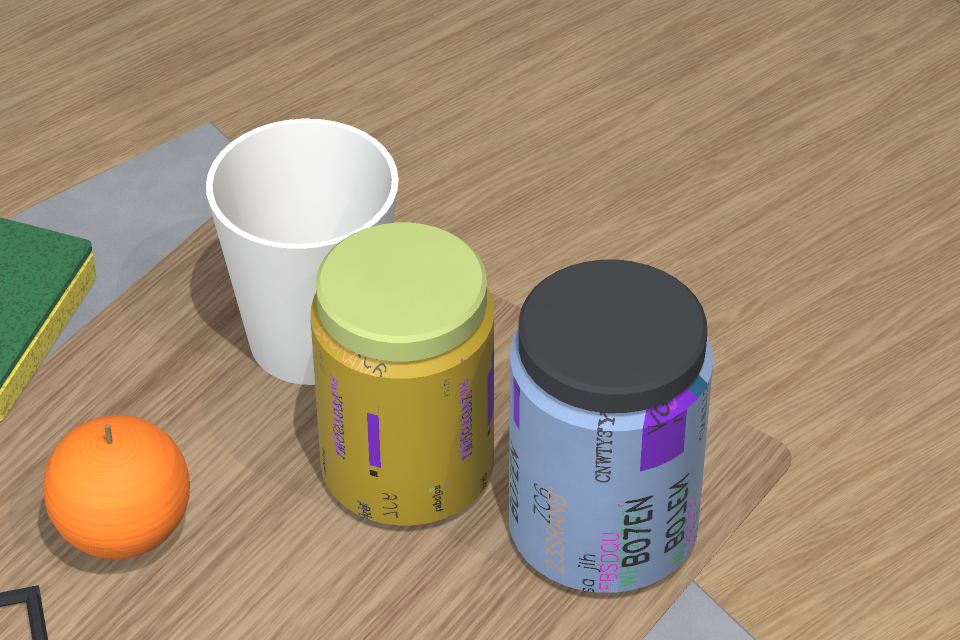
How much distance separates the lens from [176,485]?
110.9cm

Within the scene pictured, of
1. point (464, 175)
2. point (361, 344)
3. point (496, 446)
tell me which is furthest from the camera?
point (464, 175)

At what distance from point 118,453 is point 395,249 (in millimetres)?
146

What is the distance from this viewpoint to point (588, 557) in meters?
1.096

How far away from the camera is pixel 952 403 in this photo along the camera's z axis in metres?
2.041

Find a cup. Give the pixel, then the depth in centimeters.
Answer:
[293, 205], 121.0 centimeters

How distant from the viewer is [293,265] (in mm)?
1135

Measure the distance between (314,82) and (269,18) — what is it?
0.101 metres

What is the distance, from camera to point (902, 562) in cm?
192.9

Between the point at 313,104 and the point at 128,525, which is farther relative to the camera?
the point at 313,104

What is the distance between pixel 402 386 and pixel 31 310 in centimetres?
22.1

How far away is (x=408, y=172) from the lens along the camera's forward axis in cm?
223.2

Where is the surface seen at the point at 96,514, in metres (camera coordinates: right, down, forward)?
(-0.162, 0.082, 1.094)

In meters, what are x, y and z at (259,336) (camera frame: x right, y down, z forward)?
(-0.101, 0.008, 1.190)

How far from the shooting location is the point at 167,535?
111.7cm

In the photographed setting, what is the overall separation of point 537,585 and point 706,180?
1.139 metres

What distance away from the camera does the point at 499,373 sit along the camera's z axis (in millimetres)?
1210

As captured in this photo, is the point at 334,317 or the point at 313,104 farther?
the point at 313,104
